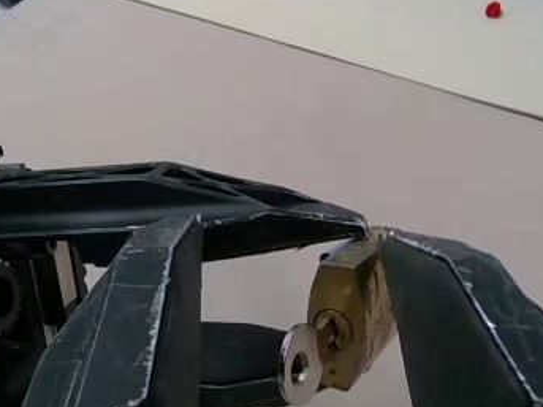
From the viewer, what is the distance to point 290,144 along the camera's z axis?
13.06 inches

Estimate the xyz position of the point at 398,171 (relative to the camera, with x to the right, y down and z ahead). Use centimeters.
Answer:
(5.9, -1.5, 29.6)

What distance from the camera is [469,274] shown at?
7.9 centimetres

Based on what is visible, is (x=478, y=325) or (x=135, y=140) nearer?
(x=478, y=325)

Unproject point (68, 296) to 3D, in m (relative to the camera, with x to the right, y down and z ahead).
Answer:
(-0.049, 0.023, 0.151)

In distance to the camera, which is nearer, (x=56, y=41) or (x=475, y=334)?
(x=475, y=334)

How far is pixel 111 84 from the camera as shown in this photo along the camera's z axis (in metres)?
0.43

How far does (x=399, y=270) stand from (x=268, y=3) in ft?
1.23

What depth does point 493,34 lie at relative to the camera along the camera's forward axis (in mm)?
351

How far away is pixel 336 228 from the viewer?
0.427 ft

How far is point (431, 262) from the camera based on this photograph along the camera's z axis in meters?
0.09

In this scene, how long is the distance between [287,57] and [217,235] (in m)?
0.28

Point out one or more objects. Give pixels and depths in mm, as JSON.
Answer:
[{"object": "small golden-brass rectangular padlock", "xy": [353, 311], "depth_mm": 126}]

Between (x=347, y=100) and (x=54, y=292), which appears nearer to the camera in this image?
(x=54, y=292)

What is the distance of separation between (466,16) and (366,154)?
12.2cm

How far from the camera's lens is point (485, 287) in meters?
0.08

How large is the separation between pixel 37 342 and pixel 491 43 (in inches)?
11.51

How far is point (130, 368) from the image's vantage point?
0.06 metres
